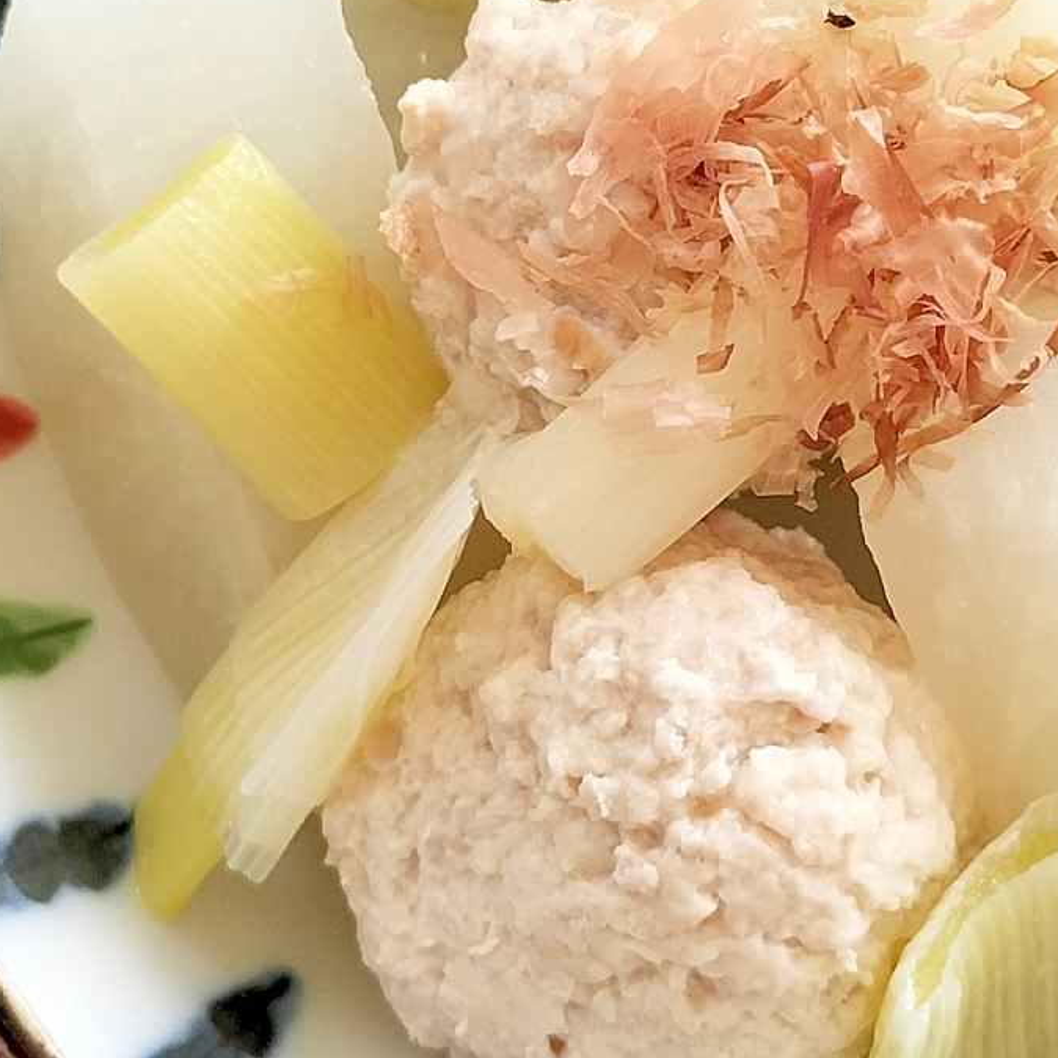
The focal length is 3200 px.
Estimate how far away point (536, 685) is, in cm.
20.1
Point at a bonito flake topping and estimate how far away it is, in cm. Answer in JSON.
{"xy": [823, 212], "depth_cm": 20.0}
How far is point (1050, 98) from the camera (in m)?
0.203
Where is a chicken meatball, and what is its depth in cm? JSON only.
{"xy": [653, 824], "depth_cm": 19.7}
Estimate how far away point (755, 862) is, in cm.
19.6
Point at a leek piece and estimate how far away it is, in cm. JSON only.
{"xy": [308, 667], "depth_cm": 20.9}
